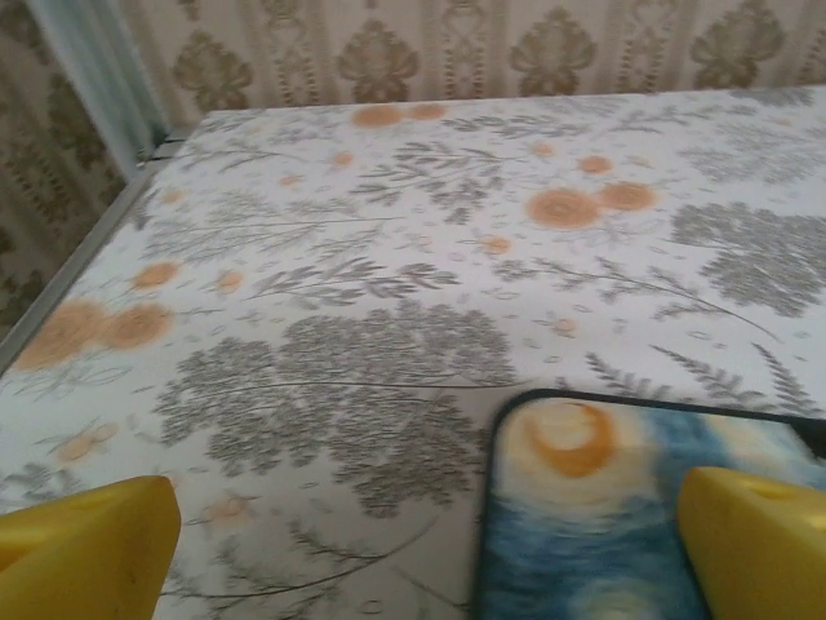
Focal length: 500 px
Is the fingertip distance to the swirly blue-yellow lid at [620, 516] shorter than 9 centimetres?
Yep
